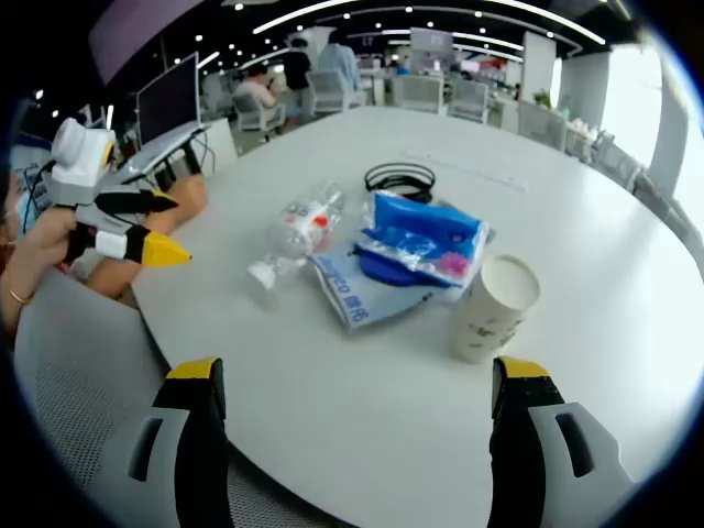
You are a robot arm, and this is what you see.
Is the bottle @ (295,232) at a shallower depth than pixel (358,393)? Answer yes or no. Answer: no
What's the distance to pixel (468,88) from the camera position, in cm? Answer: about 199.2 cm
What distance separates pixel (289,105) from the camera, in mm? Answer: about 2560 mm
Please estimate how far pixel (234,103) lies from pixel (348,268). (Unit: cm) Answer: about 282.4 cm
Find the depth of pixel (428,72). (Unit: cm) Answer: about 220.5 cm
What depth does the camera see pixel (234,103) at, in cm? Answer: about 195.6 cm
